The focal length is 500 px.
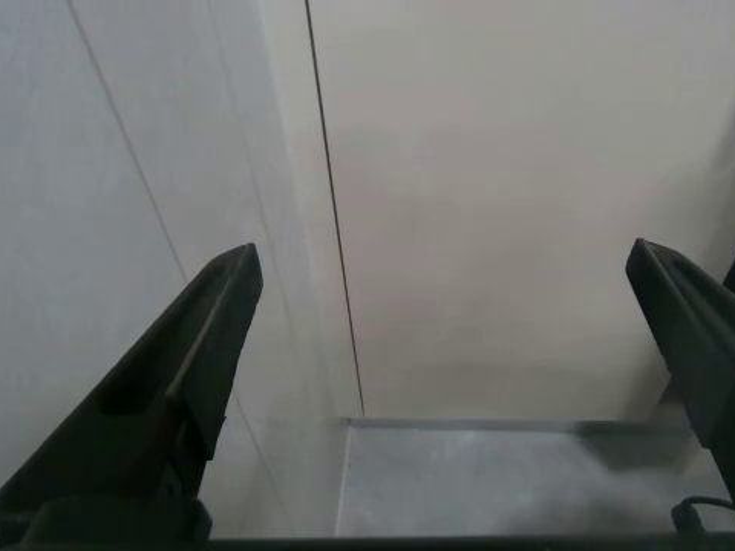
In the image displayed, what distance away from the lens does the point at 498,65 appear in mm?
359

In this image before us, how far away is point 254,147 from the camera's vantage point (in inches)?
13.12

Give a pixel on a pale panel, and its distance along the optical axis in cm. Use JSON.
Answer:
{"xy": [535, 199], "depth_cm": 43.6}

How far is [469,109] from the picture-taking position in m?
0.385

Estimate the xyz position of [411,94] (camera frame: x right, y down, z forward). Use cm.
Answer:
(3.4, -13.9, 38.0)

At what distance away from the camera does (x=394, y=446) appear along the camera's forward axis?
73.5 cm

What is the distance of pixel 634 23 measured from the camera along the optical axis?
0.331 m

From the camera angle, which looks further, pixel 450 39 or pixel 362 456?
pixel 362 456

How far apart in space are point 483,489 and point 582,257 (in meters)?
0.387

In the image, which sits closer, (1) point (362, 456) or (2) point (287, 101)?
(2) point (287, 101)

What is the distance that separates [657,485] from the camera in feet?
2.198

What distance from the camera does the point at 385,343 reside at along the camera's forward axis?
58.8cm

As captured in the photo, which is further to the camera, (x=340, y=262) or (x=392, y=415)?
(x=392, y=415)

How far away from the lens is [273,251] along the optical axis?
38.0 cm

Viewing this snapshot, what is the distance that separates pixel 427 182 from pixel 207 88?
0.728ft

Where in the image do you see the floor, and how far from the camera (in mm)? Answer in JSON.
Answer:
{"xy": [504, 475], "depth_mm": 701}

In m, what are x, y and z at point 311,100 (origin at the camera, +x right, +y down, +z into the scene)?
(-0.042, -0.135, 0.389)

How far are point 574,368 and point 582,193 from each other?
0.264 meters
